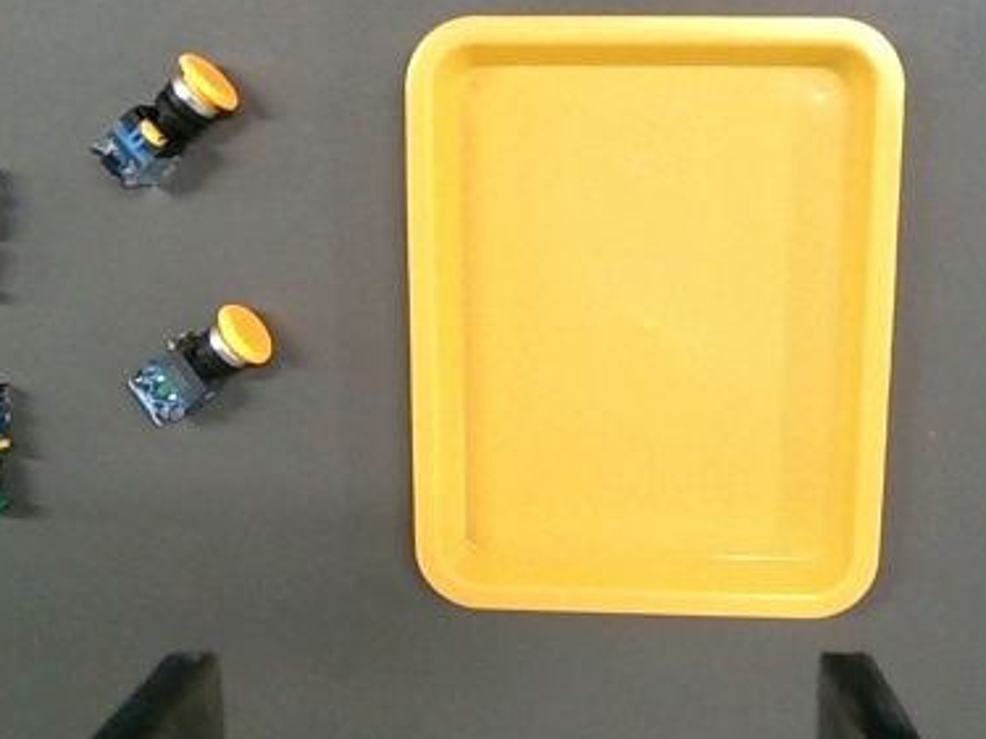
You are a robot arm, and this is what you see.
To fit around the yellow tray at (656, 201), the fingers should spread 26.7 cm.
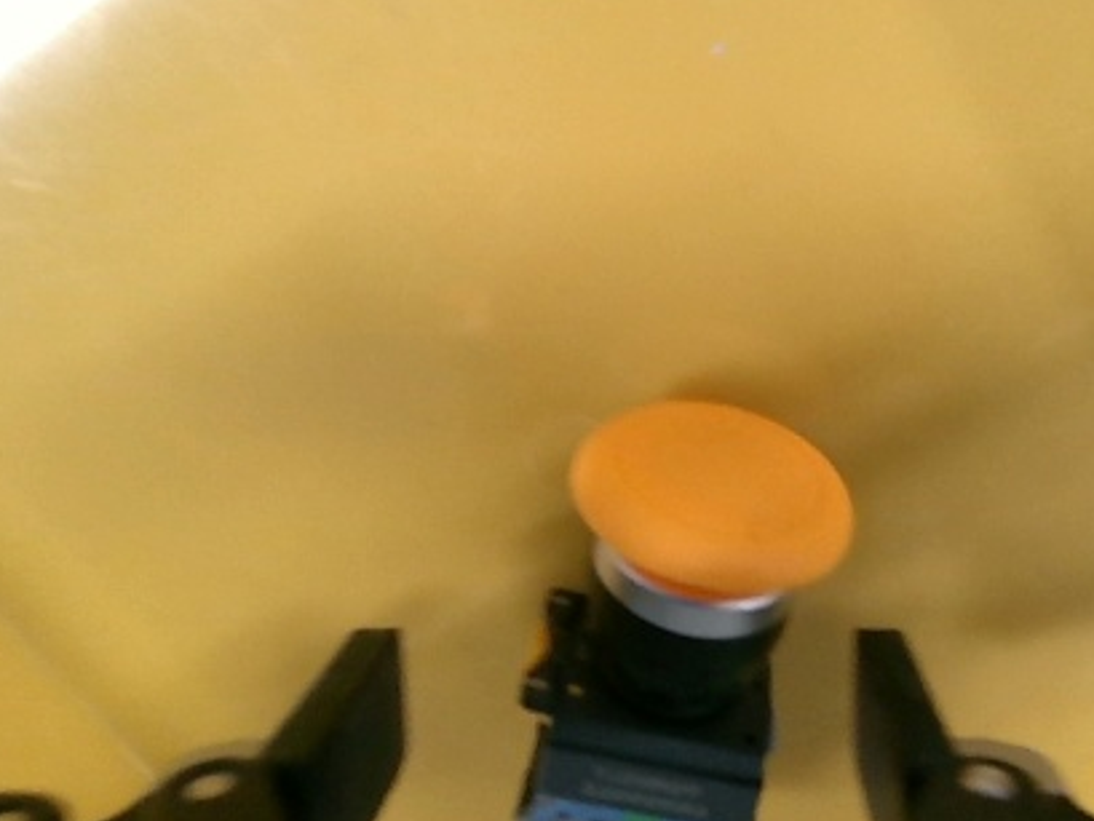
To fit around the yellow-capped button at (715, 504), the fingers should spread 3.6 cm.
